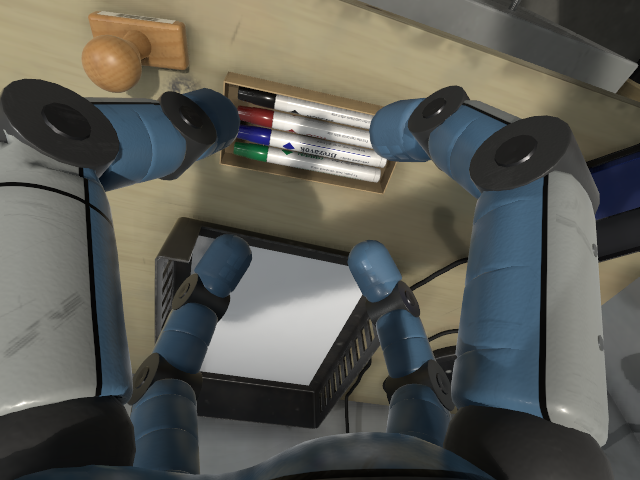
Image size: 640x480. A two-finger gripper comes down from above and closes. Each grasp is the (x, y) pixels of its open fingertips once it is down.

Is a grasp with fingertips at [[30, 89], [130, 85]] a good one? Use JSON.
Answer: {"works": false, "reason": "finger_hits_object"}

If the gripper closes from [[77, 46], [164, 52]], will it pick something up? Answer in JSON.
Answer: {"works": true}

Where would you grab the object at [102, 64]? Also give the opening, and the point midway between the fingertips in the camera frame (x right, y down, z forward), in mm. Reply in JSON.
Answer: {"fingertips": [[87, 15], [154, 93]], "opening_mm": 53, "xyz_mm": [-126, -117, 235]}

